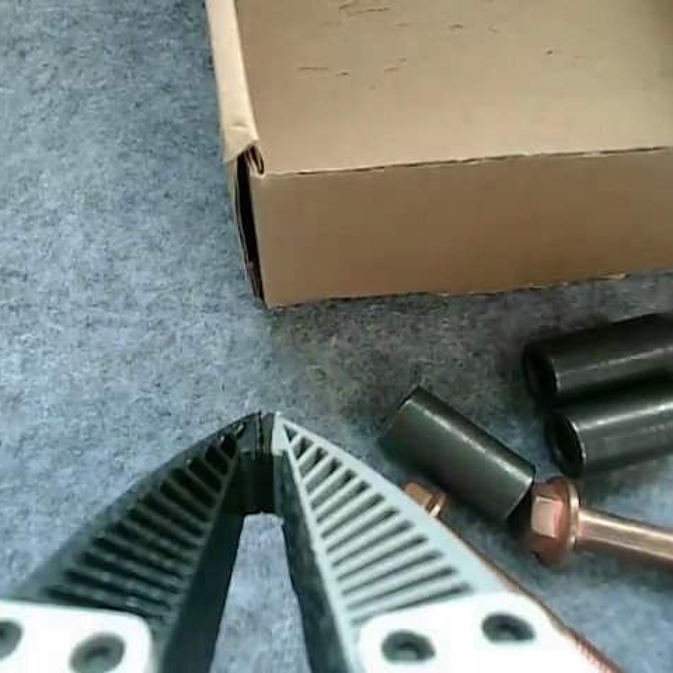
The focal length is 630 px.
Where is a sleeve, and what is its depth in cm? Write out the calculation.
Location: (460, 452)
Opposite edges: (395, 413), (519, 500)
Size in pixels = √((519 - 395)² + (500 - 413)²) = 151 px
Physical size ≈ 3.3 cm
Distance = focal length · physical size / size in pixels = 630 · 3.3 / 151 = 13.8 cm
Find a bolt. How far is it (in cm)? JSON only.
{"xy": [631, 533], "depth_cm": 14.3}
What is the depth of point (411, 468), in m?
0.160
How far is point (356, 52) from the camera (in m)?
0.211
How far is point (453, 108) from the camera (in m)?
0.201
